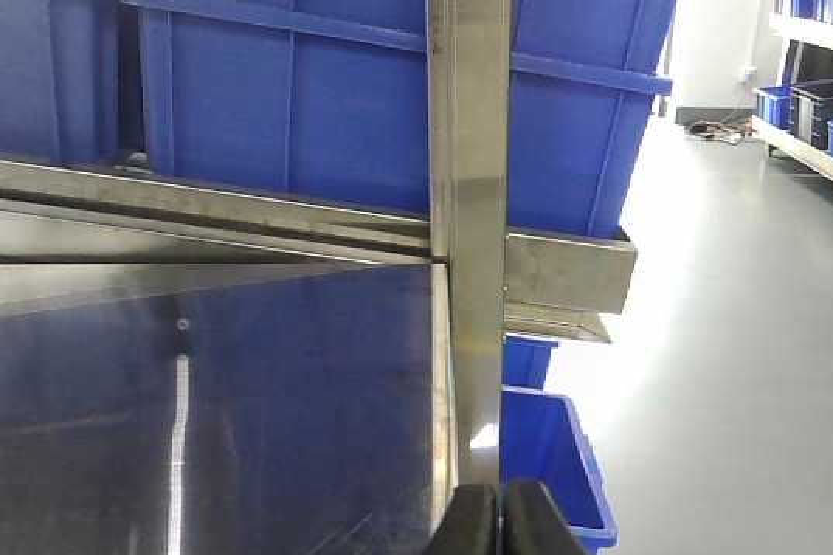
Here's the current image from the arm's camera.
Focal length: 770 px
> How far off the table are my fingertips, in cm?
15.3
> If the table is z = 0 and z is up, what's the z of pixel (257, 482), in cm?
0.0
